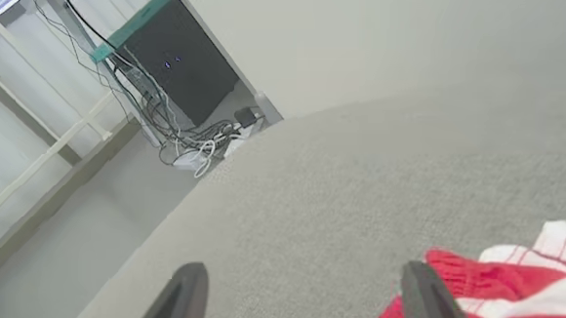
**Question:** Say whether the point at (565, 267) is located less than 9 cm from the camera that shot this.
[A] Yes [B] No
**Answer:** [B]

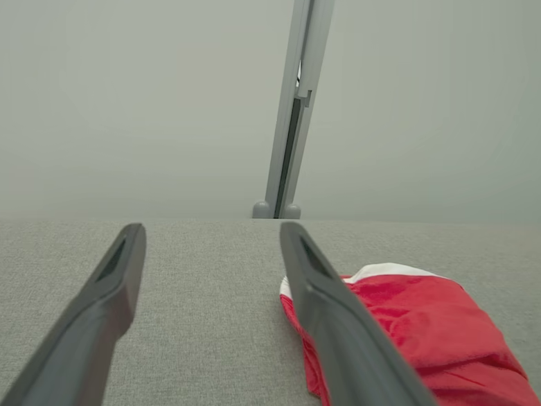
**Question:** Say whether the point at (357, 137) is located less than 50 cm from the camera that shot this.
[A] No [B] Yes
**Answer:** [A]

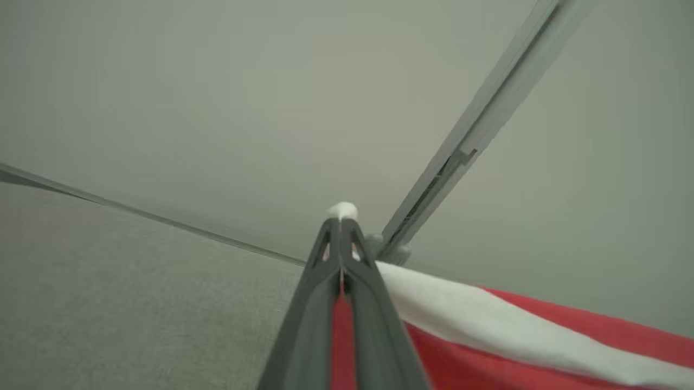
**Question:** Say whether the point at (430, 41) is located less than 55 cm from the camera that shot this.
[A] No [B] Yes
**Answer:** [B]

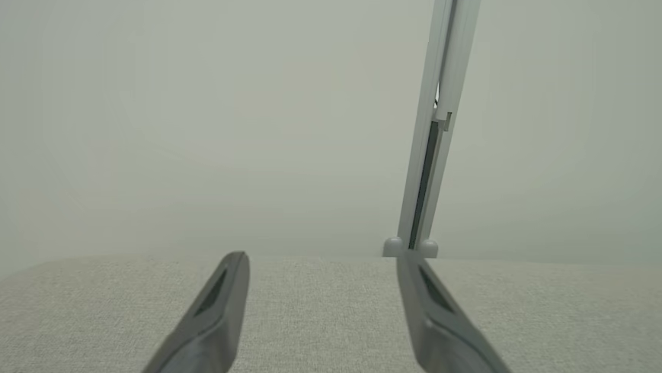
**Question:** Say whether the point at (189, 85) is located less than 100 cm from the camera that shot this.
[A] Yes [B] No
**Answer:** [A]

